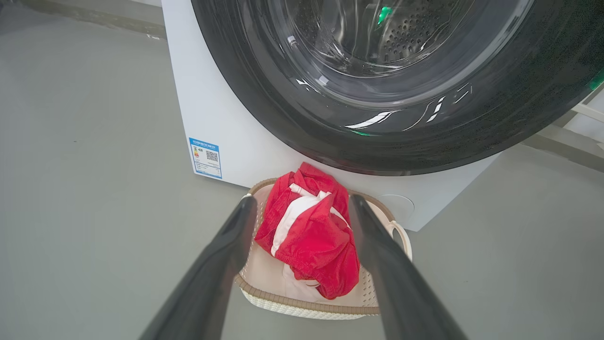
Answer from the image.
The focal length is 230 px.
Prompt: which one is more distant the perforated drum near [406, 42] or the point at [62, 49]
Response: the point at [62, 49]

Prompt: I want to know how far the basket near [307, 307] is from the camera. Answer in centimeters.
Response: 30.8 centimetres

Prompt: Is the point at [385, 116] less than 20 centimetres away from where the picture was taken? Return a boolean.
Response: false

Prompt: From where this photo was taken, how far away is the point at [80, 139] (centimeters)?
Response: 59.3 centimetres

